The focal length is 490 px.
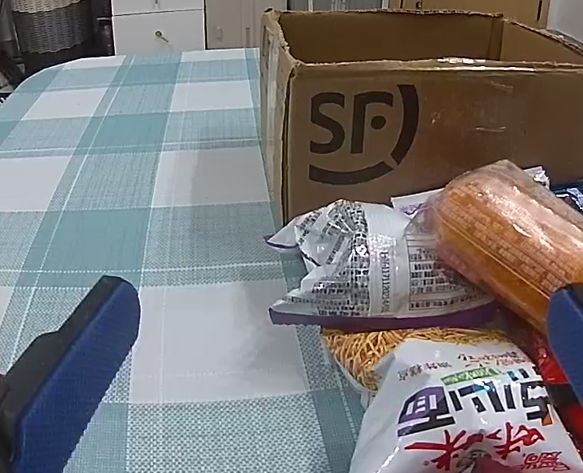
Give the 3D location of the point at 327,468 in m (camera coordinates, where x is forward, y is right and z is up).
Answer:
(0.174, 0.011, -0.090)

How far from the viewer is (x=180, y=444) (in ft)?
0.597

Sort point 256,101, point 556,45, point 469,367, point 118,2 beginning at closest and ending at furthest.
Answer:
point 469,367, point 556,45, point 256,101, point 118,2

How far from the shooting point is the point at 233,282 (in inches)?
10.17

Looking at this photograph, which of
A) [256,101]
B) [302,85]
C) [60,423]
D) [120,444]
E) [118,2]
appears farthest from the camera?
[118,2]

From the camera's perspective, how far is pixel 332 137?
0.733 feet

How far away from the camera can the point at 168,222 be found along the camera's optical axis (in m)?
0.297

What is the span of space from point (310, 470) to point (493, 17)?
34.7 cm

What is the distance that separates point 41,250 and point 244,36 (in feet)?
5.152

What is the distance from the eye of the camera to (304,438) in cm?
18.6

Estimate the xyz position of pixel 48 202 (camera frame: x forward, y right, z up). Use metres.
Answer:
(0.311, -0.168, 0.017)

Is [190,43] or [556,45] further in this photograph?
[190,43]

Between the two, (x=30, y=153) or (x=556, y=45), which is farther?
(x=30, y=153)

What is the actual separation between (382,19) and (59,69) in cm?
41.0

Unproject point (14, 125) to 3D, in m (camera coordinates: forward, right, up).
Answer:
(0.404, -0.264, 0.091)

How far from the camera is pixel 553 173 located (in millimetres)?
257

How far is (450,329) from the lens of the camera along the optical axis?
0.585ft

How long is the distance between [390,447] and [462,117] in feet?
0.529

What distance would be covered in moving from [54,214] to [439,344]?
0.829 ft

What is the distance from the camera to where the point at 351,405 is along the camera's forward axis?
0.198 m

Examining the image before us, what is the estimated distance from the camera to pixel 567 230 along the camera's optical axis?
0.503ft

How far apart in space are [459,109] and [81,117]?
34.3 cm

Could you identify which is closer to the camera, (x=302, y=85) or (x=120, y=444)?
(x=120, y=444)
